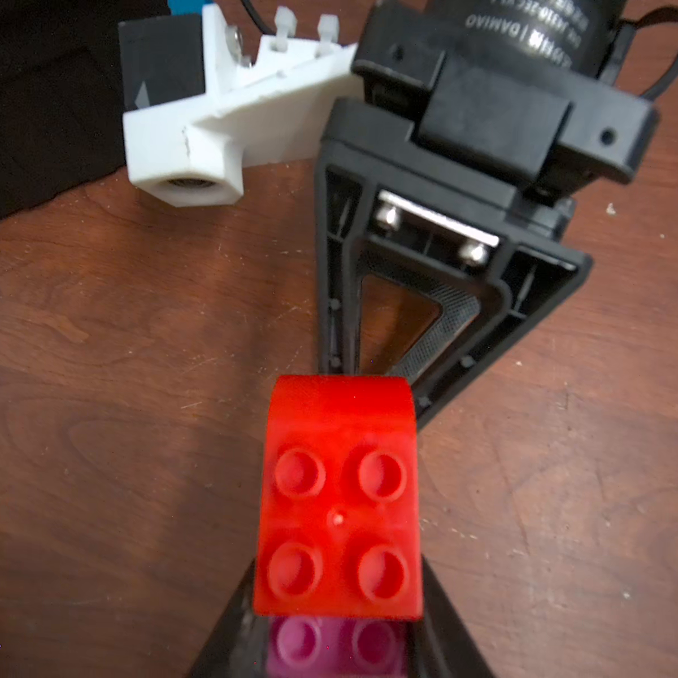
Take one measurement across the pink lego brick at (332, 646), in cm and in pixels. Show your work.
True size ≈ 2.6 cm
Edges: (268, 646), (405, 646)
Size in pixels = 405 - 268 = 137 px
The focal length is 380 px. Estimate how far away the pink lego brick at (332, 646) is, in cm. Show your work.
Depth = focal length · true size / size in pixels = 380 · 2.6 / 137 = 7.2 cm
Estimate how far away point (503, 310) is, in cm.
10.4
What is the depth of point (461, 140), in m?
0.089
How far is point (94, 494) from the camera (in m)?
0.179
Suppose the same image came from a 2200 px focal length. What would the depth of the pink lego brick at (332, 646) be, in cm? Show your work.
Depth = focal length · true size / size in pixels = 2200 · 2.6 / 137 = 41.8 cm
